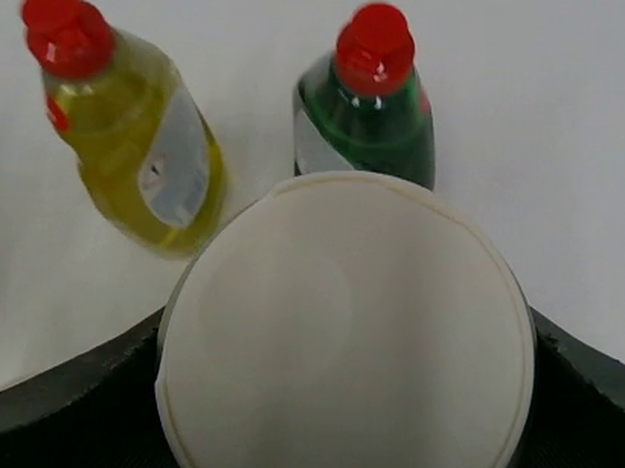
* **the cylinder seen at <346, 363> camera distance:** 7.8cm
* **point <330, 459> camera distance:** 7.4cm
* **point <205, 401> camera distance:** 8.1cm
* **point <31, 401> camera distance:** 8.3cm
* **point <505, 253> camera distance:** 39.3cm
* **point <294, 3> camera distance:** 45.5cm
